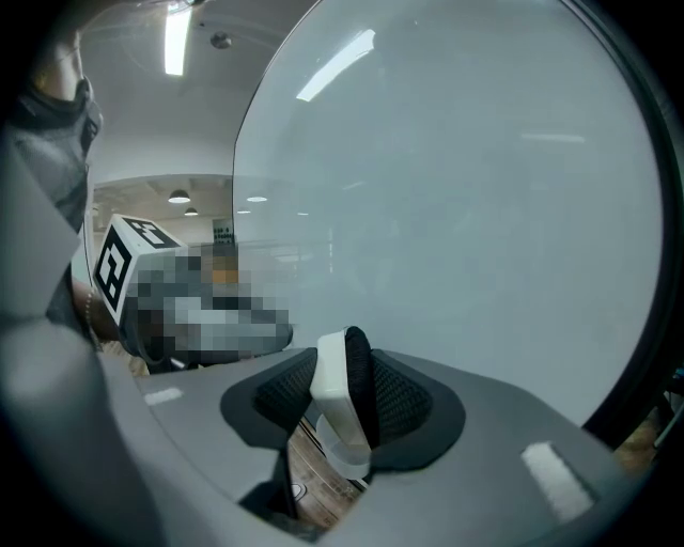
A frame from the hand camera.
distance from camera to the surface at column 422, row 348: 11.8 centimetres
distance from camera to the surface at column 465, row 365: 9.2 centimetres
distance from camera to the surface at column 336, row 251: 18.6 centimetres
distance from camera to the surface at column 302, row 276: 24.8 centimetres
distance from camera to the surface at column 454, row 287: 9.7 centimetres
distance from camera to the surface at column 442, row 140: 8.4 centimetres
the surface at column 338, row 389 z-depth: 8.7 centimetres
